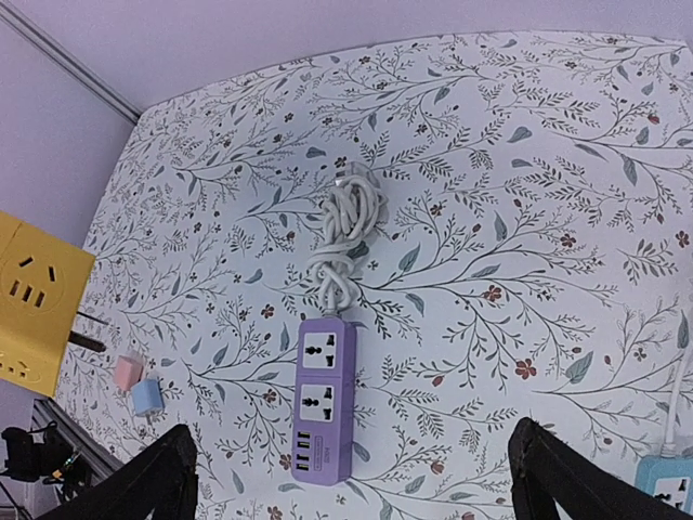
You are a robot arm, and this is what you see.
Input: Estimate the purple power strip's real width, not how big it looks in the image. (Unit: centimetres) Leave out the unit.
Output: 5.5
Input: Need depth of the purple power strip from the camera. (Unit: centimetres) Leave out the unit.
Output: 33.1
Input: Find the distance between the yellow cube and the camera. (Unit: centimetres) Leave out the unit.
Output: 12.3
